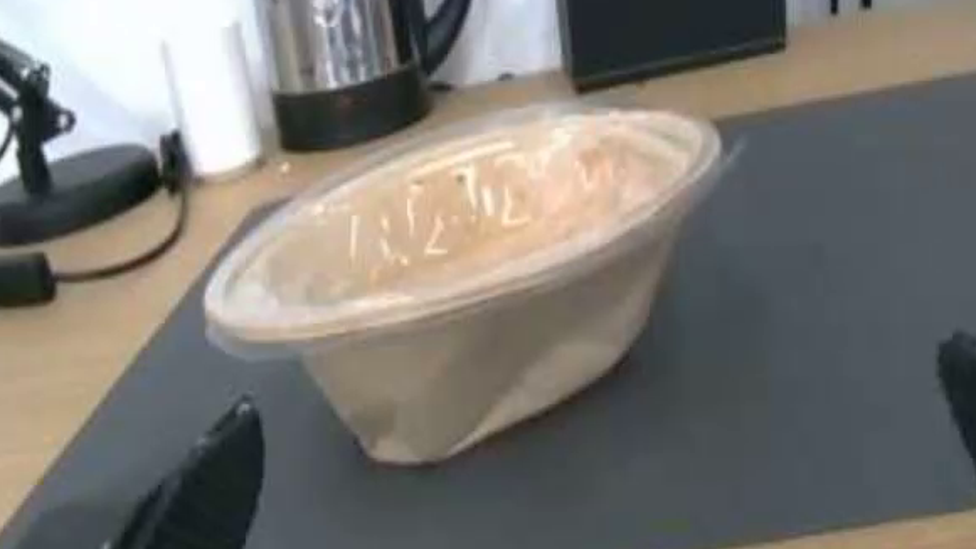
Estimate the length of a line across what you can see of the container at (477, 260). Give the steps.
Real span ≈ 13.1 cm
Endpoints: (417, 140), (550, 407)
Span in pixels = √((550 - 417)² + (407 - 140)²) = 298 px
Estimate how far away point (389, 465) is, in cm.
32.2
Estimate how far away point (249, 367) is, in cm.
41.9
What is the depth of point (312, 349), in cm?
25.2
